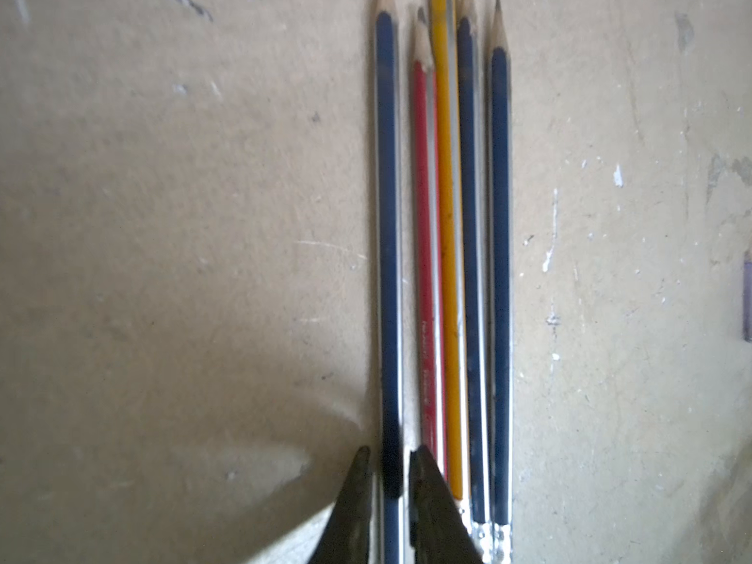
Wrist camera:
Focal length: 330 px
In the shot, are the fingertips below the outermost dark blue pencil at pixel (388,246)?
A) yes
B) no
A
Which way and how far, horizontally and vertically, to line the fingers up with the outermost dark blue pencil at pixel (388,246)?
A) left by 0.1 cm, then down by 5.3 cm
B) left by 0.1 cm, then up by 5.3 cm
B
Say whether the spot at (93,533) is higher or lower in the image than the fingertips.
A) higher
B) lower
B
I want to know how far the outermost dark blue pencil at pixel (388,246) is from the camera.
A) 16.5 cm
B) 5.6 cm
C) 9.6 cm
C
